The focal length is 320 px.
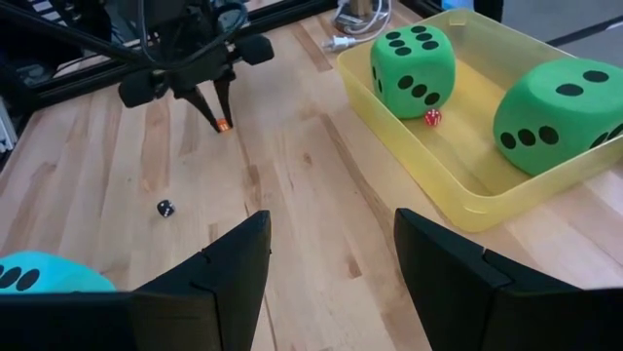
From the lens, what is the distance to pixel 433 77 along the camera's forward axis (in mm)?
339

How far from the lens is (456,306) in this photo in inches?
2.81

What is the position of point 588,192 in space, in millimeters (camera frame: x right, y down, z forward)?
(248, 16, 280)

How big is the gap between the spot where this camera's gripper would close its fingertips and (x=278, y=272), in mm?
199

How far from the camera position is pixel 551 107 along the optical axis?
250mm

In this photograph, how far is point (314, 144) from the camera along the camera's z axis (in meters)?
0.390

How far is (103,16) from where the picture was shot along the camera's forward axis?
1.543 metres

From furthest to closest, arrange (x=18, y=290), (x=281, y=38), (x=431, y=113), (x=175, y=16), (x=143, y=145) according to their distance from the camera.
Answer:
(x=281, y=38) > (x=143, y=145) > (x=431, y=113) > (x=175, y=16) > (x=18, y=290)

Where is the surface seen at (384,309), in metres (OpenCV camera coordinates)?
(0.059, 0.108, 0.252)

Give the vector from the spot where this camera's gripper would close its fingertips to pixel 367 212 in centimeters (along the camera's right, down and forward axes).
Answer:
(4.5, 1.8, 20.4)

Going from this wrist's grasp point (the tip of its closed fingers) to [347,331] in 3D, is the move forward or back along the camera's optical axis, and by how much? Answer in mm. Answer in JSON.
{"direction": "forward", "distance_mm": 139}

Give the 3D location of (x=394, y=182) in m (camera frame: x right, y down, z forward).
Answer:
(0.087, 0.009, 0.329)

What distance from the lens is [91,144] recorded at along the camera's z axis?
0.487 metres

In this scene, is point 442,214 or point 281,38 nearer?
point 442,214

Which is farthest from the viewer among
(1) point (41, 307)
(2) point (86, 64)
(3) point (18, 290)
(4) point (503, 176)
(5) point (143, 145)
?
(2) point (86, 64)

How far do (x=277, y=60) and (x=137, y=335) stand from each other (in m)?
0.548

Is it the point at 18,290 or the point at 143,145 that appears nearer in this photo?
the point at 18,290

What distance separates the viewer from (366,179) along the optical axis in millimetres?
340

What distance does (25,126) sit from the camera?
1.857ft

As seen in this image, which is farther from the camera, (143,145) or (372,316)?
(143,145)

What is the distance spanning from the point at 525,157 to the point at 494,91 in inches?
5.24

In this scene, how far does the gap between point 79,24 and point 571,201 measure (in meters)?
1.943

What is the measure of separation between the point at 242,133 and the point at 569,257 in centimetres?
37.0

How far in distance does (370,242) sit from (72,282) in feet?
0.815

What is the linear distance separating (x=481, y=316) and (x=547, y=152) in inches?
10.55

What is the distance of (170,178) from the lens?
401 millimetres

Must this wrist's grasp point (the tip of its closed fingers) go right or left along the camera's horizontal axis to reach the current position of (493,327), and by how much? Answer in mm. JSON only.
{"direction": "right", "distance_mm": 24}
